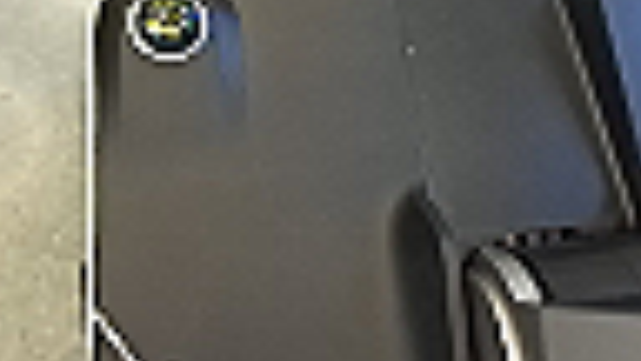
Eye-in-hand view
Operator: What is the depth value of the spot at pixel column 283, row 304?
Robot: 41.8 cm
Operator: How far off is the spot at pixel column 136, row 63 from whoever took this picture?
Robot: 43.8 cm
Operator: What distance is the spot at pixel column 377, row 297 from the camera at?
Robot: 41.8 cm
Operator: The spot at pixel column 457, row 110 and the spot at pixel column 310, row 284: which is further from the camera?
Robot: The spot at pixel column 457, row 110
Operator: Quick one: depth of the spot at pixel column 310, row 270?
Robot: 42.3 cm
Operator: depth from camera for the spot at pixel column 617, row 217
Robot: 48.7 cm
